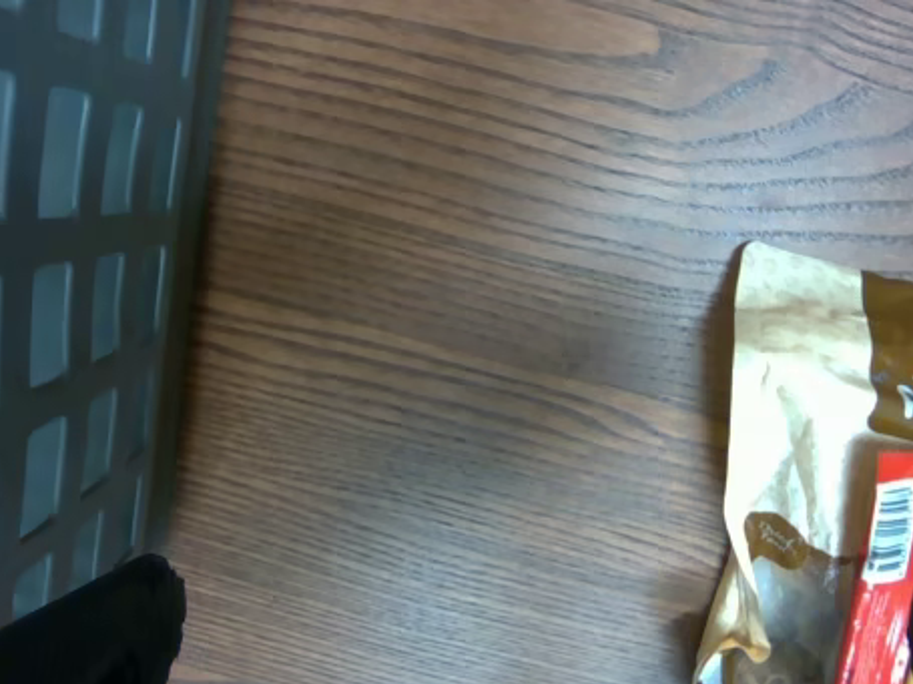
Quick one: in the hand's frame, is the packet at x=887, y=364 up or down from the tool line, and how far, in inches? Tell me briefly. The gripper should go 0.8 inches down.
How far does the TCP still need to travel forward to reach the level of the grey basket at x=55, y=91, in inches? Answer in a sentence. Counting only the direction the gripper points, the grey basket at x=55, y=91 is ahead of the jaw tips by 3.2 inches.
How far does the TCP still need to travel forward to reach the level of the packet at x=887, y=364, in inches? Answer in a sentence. Counting only the direction the gripper points, the packet at x=887, y=364 is ahead of the jaw tips by 4.7 inches.
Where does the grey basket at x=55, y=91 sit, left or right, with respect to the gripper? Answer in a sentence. Horizontally, the grey basket at x=55, y=91 is offset from the gripper to the left.
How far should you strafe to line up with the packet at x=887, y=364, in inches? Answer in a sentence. Seen from the wrist camera, the packet at x=887, y=364 is offset from the fingertips by 4.6 inches right.
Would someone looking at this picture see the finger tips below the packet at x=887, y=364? Yes.
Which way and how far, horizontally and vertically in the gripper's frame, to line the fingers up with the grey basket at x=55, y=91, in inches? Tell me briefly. You'd move 4.1 inches left and 2.5 inches up.
